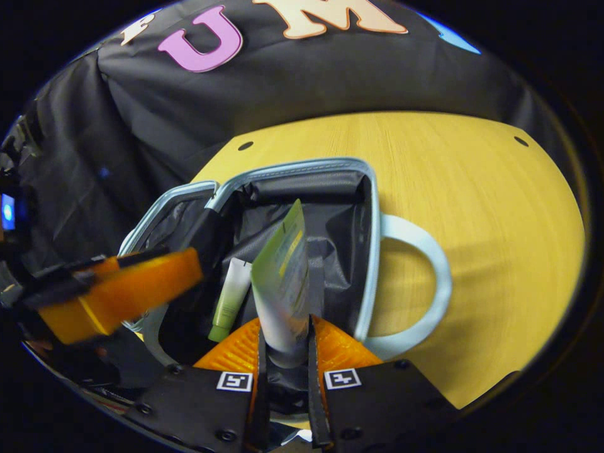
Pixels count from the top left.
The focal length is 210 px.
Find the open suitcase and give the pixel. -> (370, 251)
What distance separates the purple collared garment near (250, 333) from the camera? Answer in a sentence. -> This image doesn't seem to have a purple collared garment in it.
